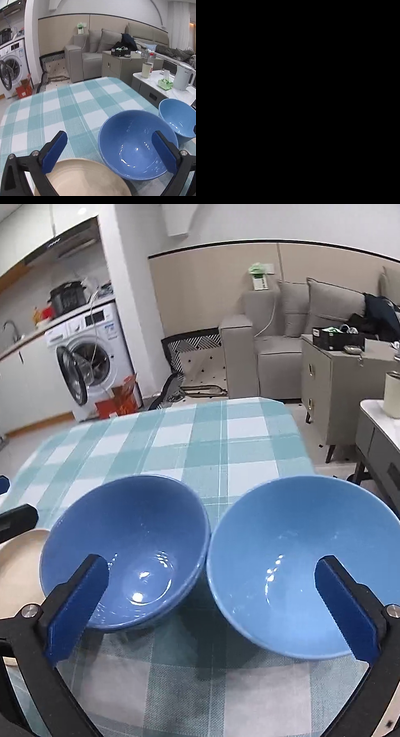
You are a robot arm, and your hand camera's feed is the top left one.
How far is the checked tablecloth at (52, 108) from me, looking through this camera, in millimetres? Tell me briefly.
The estimated depth of the checked tablecloth at (52, 108) from the camera is 391 mm.
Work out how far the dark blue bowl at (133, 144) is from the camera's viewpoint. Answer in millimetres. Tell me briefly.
Along the camera's viewing axis, the dark blue bowl at (133, 144) is 230 mm out.
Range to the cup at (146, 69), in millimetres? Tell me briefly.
The z-distance from the camera to the cup at (146, 69) is 783 mm.
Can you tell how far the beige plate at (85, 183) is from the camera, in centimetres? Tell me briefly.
Looking through the camera, the beige plate at (85, 183) is about 15.6 cm away.
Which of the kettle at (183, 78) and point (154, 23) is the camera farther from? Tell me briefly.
Between the kettle at (183, 78) and point (154, 23), the object deeper in the scene is point (154, 23).
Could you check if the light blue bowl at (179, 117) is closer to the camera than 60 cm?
yes
